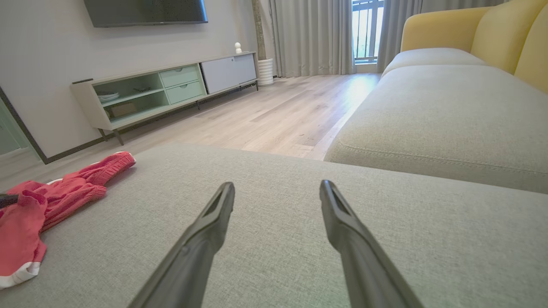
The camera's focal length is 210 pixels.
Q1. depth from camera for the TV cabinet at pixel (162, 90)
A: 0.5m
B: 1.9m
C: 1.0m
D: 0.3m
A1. B: 1.9m

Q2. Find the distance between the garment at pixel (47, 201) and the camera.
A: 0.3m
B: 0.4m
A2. A: 0.3m

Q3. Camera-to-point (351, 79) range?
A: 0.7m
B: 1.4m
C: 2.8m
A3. C: 2.8m

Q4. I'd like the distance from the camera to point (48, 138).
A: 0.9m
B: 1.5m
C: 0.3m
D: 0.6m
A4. B: 1.5m

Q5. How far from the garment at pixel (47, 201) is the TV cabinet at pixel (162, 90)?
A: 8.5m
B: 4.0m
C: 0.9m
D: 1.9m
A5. D: 1.9m

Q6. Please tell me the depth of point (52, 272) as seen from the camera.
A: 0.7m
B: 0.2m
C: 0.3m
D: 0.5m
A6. B: 0.2m

